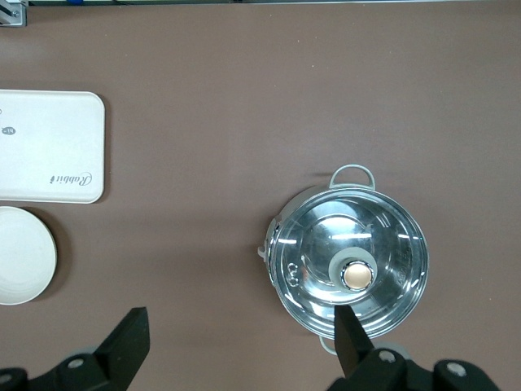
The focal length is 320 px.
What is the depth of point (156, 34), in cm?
61.1
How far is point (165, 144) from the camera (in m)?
0.622
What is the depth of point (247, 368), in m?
0.641
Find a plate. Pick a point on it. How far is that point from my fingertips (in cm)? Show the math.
Where the fingertips would meet: at (241, 311), depth ≈ 16.4 cm
Plate: at (28, 248), depth ≈ 63.8 cm
Forward = object depth - fingertip depth = 63.8 - 16.4 = 47.4 cm
Right of the fingertips ≈ -46.9 cm
Down from the fingertips ≈ 4.5 cm
Distance = sqrt(forward^2 + right^2 + down^2) = sqrt(47.4^2 + (-46.9)^2 + 4.5^2) = 66.8 cm
